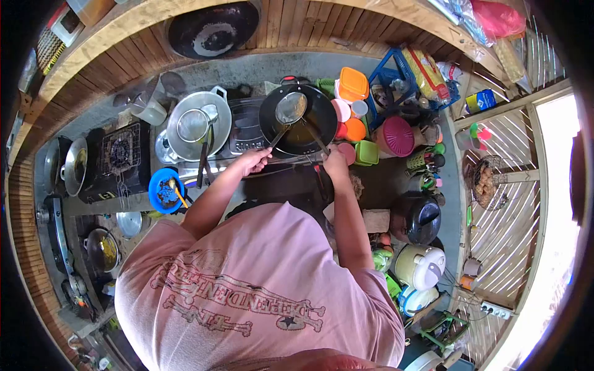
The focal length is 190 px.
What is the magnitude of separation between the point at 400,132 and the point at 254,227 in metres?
0.867

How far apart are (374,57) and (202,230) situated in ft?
3.415

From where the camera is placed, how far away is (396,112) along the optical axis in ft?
3.132

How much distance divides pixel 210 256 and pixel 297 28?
2.548 ft

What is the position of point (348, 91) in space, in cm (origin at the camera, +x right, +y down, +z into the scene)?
(26.8, -43.7, 85.9)

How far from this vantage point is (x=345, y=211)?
1.727 ft

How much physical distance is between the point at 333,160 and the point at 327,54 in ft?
1.776

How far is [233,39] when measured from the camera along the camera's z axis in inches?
17.90

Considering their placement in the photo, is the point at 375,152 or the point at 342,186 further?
the point at 375,152

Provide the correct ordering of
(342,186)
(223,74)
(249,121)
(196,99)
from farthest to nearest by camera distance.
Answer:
(249,121)
(223,74)
(196,99)
(342,186)

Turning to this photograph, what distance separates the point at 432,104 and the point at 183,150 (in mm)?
1317

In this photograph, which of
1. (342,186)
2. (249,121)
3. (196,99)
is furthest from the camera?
(249,121)

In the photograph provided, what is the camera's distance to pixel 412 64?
584 millimetres

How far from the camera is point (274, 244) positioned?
31.1cm

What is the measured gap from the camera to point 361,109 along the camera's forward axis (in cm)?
88.6

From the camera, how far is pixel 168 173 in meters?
0.817

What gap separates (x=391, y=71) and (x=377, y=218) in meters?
0.825

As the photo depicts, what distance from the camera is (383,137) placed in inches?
33.72

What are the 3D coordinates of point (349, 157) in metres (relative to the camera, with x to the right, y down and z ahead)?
(0.270, -0.102, 0.909)

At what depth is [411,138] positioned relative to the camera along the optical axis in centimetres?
85.9

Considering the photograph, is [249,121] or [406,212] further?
[249,121]

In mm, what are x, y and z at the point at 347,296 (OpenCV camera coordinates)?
(85, 190, 255)

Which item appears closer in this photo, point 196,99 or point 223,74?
point 196,99
